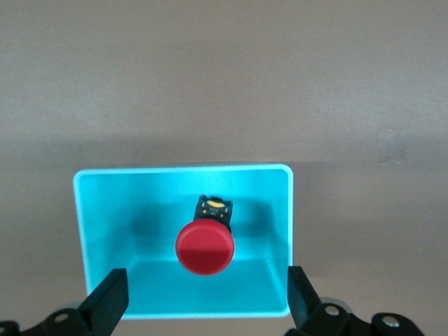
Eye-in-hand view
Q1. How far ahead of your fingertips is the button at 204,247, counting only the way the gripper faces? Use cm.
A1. around 1.1 cm

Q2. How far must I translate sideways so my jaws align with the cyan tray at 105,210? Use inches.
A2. 3.2 in to the left

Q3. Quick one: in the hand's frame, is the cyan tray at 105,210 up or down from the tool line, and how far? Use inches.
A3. 1.2 in up

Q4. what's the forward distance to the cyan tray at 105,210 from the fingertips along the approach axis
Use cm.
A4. around 4.0 cm

